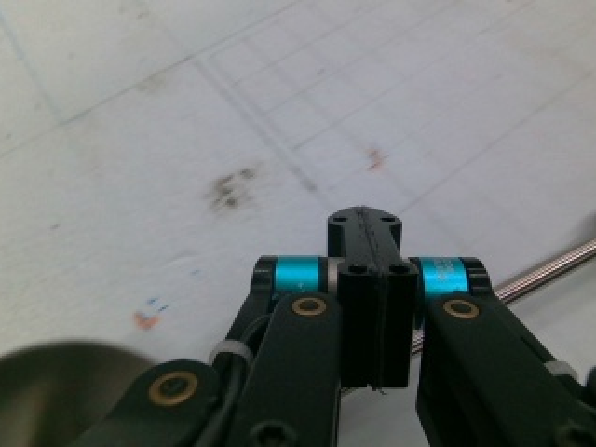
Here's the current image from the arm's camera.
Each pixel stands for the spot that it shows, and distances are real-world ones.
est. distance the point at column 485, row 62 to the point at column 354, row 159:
8 cm
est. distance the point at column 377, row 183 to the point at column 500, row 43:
10 cm
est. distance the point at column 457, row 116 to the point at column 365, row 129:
4 cm
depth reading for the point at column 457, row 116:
16 cm
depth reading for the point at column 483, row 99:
16 cm
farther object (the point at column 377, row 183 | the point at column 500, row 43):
The point at column 500, row 43
